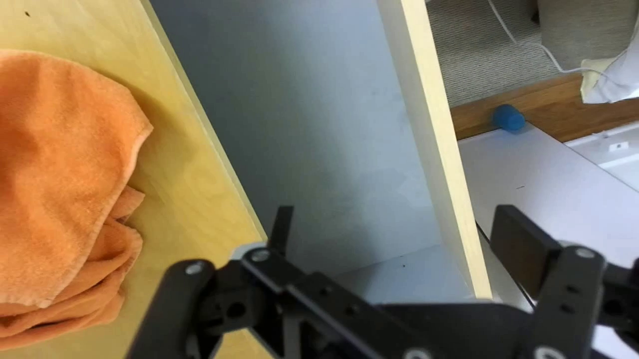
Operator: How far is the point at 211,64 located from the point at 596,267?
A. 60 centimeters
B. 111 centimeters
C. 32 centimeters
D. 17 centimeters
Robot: A. 60 centimeters
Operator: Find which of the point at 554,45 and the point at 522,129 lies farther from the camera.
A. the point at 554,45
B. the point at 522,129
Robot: B. the point at 522,129
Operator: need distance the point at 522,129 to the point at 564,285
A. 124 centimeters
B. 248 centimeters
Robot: A. 124 centimeters
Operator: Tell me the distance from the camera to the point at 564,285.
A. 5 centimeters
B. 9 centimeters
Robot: B. 9 centimeters
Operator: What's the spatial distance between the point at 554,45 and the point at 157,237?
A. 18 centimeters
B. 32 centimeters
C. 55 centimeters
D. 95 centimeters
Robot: D. 95 centimeters
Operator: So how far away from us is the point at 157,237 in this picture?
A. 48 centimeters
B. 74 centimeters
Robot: A. 48 centimeters
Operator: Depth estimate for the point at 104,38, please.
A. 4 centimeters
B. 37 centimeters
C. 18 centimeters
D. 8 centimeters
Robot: B. 37 centimeters
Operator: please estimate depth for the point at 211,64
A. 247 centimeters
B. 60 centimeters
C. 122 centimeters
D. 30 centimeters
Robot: B. 60 centimeters
